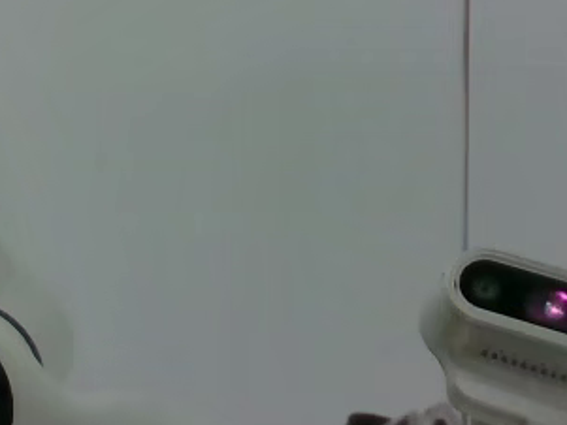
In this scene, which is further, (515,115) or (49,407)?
(515,115)

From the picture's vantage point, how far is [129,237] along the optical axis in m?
0.782

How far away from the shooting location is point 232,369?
2.543ft

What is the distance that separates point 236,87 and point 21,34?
15.7 centimetres

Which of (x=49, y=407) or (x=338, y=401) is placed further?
(x=338, y=401)

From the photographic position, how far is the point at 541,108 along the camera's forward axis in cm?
79.4

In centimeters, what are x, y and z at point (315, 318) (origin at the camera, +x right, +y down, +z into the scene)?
(2.2, 7.2, 77.9)

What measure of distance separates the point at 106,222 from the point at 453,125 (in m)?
0.248

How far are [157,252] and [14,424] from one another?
1.169 feet

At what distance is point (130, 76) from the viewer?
79.3 cm

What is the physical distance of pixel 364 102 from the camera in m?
0.794

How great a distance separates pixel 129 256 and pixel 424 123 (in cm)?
22.4

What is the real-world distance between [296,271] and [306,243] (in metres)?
0.020

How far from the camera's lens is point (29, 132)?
78.7 cm

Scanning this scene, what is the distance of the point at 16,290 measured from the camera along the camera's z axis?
0.461m

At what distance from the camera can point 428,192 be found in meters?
0.788

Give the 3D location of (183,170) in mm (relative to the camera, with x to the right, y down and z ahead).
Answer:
(-69, -29, 787)

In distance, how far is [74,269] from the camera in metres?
0.779

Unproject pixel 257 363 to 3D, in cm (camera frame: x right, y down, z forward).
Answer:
(-1.8, 10.3, 77.6)

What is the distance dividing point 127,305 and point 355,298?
156 mm

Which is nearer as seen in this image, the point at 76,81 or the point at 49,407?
the point at 49,407
